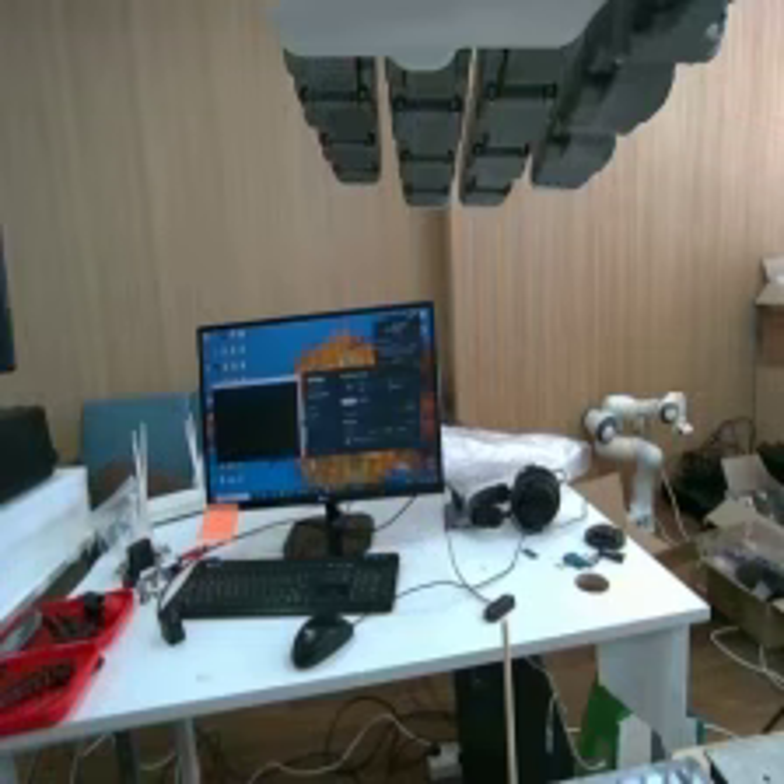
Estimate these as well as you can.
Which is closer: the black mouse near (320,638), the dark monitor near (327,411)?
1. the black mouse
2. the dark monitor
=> 1.
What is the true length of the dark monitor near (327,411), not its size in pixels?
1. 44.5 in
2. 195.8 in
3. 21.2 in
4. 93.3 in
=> 3.
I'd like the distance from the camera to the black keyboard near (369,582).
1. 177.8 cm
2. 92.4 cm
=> 2.
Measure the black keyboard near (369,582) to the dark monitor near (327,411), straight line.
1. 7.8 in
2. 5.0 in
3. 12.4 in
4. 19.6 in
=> 3.
